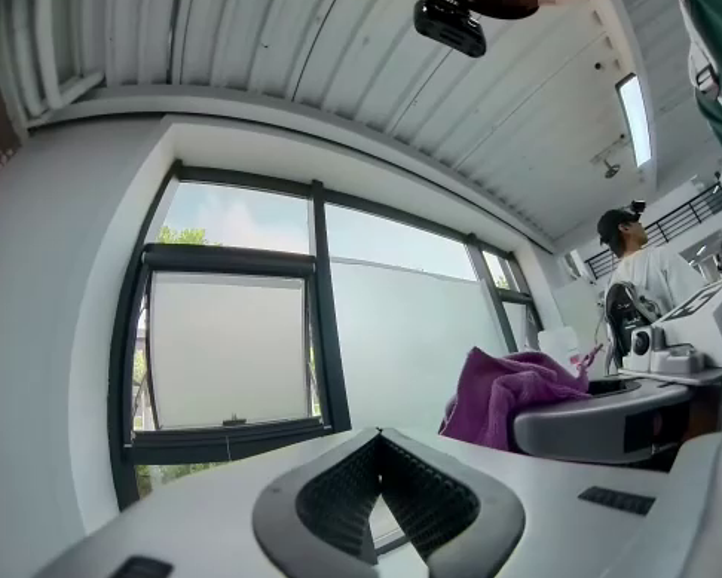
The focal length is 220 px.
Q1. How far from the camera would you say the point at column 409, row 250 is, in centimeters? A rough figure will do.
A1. 175 centimeters, roughly.

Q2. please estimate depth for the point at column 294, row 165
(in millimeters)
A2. The point at column 294, row 165 sits about 1334 millimeters away.

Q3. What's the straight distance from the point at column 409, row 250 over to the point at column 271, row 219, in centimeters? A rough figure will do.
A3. 102 centimeters

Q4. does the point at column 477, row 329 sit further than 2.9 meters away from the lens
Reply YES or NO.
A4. NO.

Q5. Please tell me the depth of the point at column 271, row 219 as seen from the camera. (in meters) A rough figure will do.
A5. About 1.29 meters from the camera.

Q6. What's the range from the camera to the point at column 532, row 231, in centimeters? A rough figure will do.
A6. 242 centimeters.

